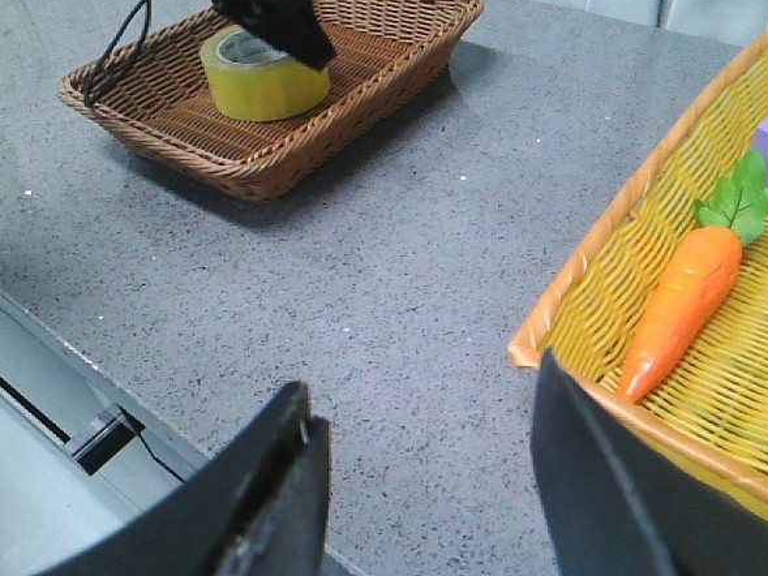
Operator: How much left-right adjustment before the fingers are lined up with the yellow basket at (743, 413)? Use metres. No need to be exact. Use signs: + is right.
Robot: 0.17
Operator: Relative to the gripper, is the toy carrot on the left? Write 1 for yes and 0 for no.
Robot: 0
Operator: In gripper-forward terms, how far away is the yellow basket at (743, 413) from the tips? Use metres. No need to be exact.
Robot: 0.20
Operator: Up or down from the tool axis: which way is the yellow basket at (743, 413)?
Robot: down
